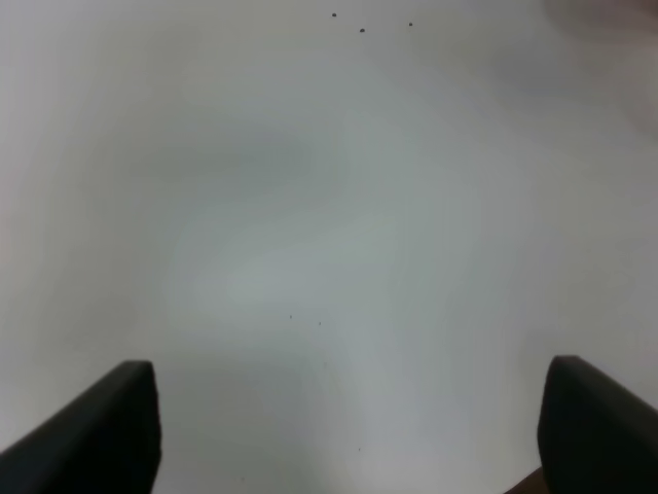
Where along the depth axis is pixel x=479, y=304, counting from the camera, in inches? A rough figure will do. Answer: around 14 in
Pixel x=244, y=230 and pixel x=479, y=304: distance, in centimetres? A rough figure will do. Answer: around 15 cm
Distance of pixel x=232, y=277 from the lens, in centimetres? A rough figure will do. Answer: around 37 cm
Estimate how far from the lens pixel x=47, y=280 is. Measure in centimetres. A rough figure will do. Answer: around 37 cm
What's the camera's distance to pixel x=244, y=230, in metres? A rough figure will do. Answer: around 0.38 m
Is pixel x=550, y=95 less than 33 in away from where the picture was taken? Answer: yes
